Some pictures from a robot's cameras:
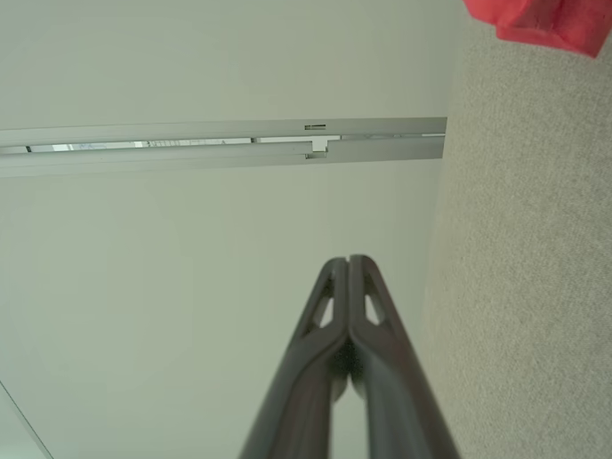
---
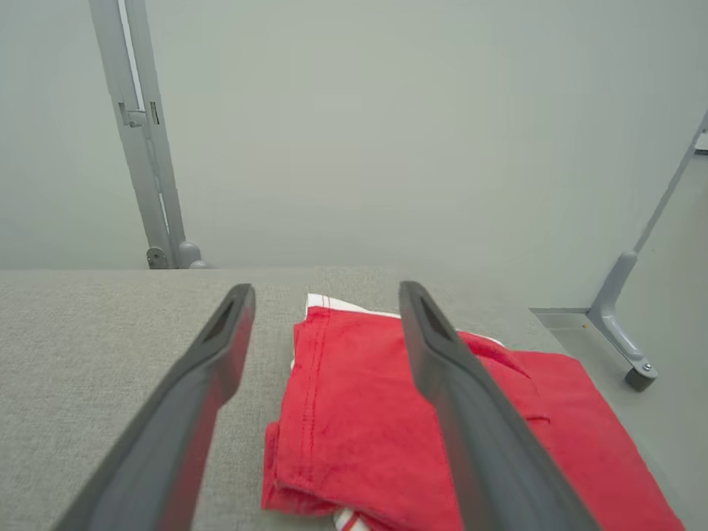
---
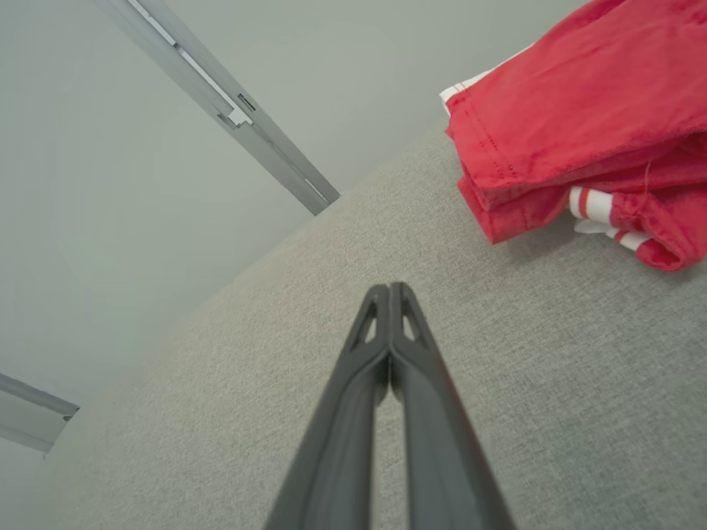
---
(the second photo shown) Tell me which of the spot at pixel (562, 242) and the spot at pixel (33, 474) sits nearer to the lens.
spot at pixel (33, 474)
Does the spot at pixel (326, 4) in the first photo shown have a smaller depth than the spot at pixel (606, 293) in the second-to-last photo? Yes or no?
Yes.
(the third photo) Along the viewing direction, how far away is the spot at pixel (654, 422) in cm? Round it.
12
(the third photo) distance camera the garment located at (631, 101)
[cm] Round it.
15
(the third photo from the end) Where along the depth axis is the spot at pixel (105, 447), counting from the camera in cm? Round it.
110
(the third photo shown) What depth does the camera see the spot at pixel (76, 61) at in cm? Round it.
59
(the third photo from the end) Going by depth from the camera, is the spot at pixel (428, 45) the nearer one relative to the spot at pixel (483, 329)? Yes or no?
No.
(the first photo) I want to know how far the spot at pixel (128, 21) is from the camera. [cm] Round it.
63
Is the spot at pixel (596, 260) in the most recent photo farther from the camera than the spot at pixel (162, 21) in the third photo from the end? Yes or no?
No.
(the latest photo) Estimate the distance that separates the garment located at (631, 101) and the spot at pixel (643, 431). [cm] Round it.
13
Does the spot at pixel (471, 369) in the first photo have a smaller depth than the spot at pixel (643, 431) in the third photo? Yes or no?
No.
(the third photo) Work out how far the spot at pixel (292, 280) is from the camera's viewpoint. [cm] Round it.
36
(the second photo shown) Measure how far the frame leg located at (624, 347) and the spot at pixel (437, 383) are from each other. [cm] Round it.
104
